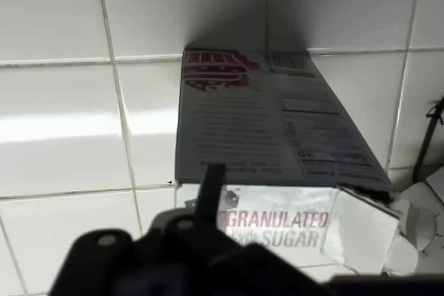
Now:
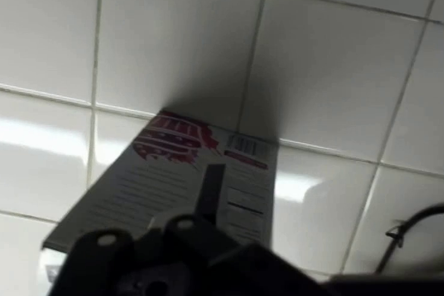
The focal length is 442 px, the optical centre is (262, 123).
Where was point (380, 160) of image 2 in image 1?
[408, 46]
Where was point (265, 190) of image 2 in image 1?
[328, 95]
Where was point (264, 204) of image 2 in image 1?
[334, 106]
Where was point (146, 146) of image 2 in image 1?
[198, 80]
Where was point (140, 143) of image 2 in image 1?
[190, 79]
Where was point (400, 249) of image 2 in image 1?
[440, 127]
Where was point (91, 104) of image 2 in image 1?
[110, 59]
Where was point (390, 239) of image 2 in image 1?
[429, 120]
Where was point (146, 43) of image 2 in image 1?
out of view
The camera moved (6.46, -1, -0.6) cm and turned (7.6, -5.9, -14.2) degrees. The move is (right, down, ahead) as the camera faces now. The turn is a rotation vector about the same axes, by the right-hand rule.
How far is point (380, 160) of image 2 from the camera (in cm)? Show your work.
In image 1: (408, 46)
Lens distortion: small
With the camera's turn undone = (408, 46) rotated by (-7.6, 5.9, 14.2) degrees = (466, 148)
Disparity in x = 466 - 380 = 86 px
Pixels from centre = 466 - 262 = 204 px
Depth = (focal length * move right - pixels from centre * move ahead) / disparity = (442 * 6.46 - 204 * (-0.6)) / 86 = (2855.32 - (-122.4)) / 86 = 2977.72 / 86 = 34.6 cm
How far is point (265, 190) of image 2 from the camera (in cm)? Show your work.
In image 1: (328, 95)
Lens distortion: small
With the camera's turn undone = (328, 95) rotated by (-7.6, 5.9, 14.2) degrees = (373, 176)
Disparity in x = 373 - 265 = 108 px
Pixels from centre = 373 - 262 = 111 px
Depth = (focal length * move right - pixels from centre * move ahead) / disparity = (442 * 6.46 - 111 * (-0.6)) / 108 = (2855.32 - (-66.6)) / 108 = 2921.92 / 108 = 27.1 cm
